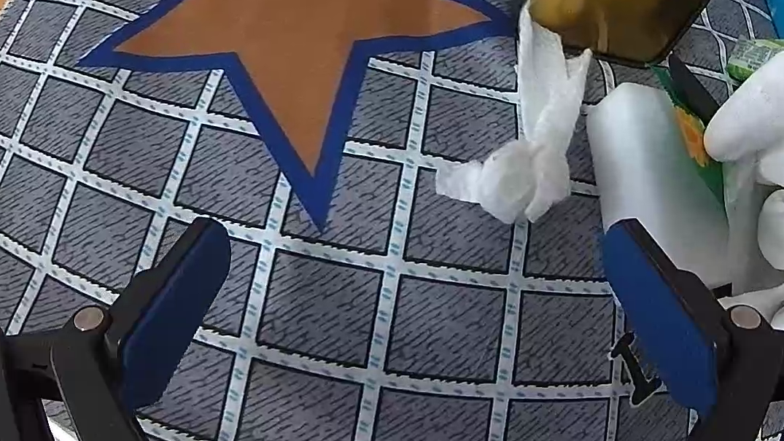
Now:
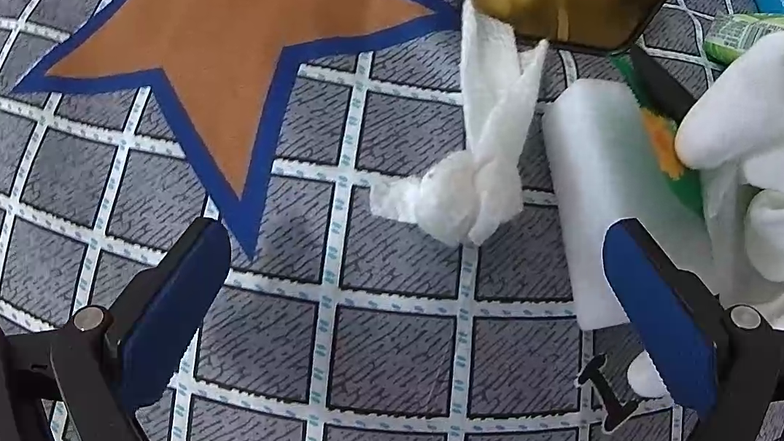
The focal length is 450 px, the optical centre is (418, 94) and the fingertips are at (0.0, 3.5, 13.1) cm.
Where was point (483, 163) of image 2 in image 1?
[538, 151]
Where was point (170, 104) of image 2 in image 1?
[243, 86]
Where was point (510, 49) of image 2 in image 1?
[559, 56]
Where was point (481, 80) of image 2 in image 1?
[535, 80]
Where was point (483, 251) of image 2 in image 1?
[533, 231]
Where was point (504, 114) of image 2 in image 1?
[554, 110]
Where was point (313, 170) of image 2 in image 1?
[383, 152]
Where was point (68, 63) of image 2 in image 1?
[138, 41]
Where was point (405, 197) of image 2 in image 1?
[466, 179]
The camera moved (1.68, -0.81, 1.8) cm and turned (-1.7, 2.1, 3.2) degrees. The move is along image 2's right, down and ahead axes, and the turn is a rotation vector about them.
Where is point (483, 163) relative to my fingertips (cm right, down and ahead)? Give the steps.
Same point in image 1: (538, 151)
Lens distortion: small
With the camera's turn undone = (538, 151) rotated by (1.7, -2.1, -3.2) degrees = (523, 131)
Parallax in x = 523 - 483 = 40 px
Pixels from centre = 523 - 418 = 105 px
Depth = (focal length * move right - pixels from centre * move ahead) / parallax = (450 * 1.68 - 105 * 1.8) / 40 = (756 - 189) / 40 = 567 / 40 = 14.2 cm
Right of the camera = (x - centre x) * depth / focal length = (483 - 418) * 14.2 / 450 = 2.1 cm
Down from the camera = (y - centre y) * depth / focal length = (163 - 94) * 14.2 / 450 = 2.2 cm
From the fingertips = (right, down, depth) - fingertips = (2.1, 2.2, 14.2) - (0.0, 3.5, 13.1) = (2.1, -1.3, 1.1) cm
Between the fingers? maybe
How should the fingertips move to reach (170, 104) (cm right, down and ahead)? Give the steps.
Same point in image 1: (243, 86)
Lens distortion: too large to triangulate
Depth by eye ~ 15.1 cm
Right of the camera ~ -9.3 cm
Down from the camera ~ 0.4 cm
From the fingertips = (right, down, depth) - fingertips = (-9.3, 0.4, 15.1) - (0.0, 3.5, 13.1) = (-9.3, -3.1, 2.0) cm
Between the fingers? no
